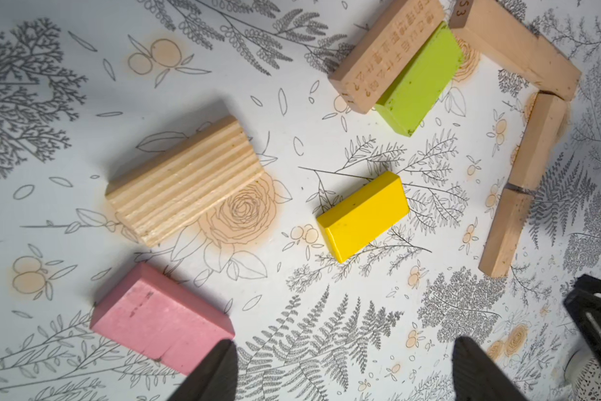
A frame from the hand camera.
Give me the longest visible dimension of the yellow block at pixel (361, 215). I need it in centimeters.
approximately 6 centimeters
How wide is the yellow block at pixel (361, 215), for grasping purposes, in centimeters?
approximately 3 centimeters
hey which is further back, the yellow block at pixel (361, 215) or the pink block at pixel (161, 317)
the yellow block
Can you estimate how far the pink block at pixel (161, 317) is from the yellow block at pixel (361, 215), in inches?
approximately 4 inches
